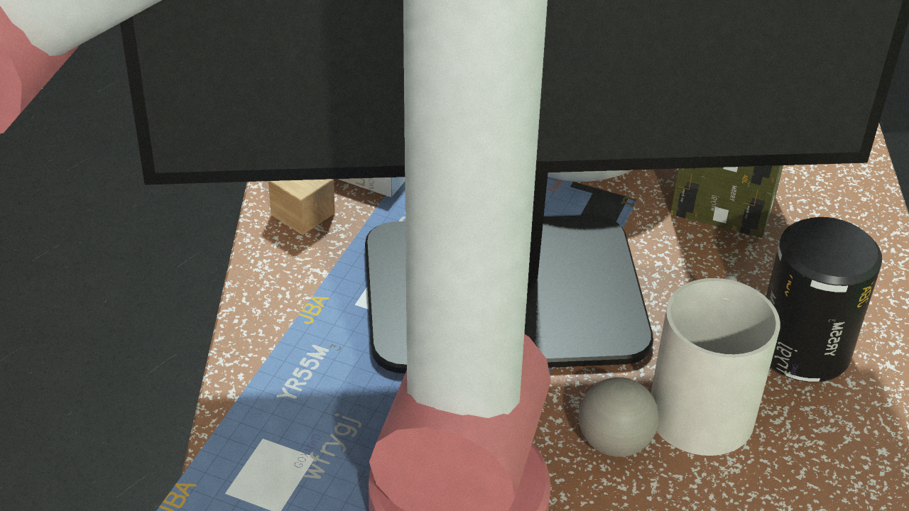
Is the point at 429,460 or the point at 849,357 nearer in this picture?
the point at 429,460

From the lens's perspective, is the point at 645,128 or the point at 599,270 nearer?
the point at 645,128

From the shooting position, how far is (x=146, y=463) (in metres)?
2.119

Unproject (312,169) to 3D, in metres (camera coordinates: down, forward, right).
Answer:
(-0.063, 1.020, -0.104)

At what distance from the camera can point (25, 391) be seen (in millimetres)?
2219

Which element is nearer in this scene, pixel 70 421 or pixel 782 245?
pixel 782 245

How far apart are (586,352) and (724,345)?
0.104 meters

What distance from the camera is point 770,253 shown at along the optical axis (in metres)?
1.175

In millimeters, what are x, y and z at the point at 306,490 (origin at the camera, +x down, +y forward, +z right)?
(164, 974, -104)

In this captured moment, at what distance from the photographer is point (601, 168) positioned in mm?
1043

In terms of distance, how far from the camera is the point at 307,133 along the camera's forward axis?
3.271 feet

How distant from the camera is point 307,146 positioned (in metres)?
1.005

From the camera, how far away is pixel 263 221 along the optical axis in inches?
46.68

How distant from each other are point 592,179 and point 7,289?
4.886 ft

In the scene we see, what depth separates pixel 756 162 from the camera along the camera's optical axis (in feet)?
3.452

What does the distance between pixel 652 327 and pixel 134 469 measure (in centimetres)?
122.1

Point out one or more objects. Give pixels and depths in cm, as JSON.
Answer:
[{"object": "block", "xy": [302, 202], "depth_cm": 115.1}, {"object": "ball", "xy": [618, 416], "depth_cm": 96.8}]

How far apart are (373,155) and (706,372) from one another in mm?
284
